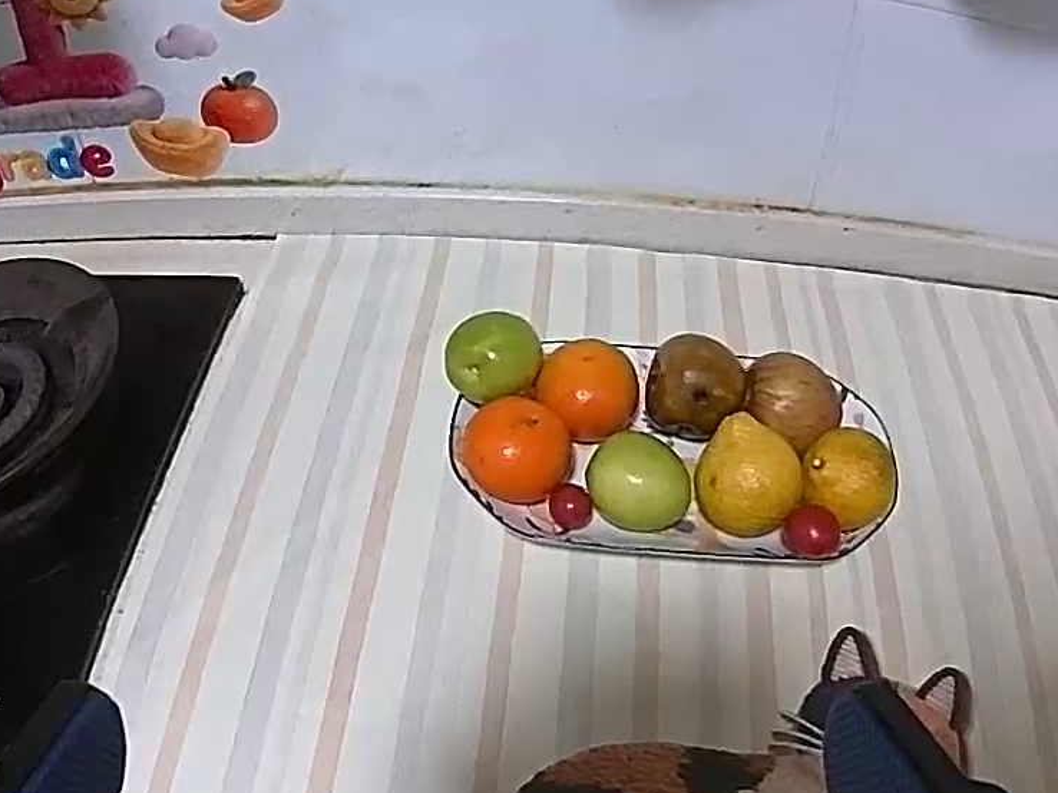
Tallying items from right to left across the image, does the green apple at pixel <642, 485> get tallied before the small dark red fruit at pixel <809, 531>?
no
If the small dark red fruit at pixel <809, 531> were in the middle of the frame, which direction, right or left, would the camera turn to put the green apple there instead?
left
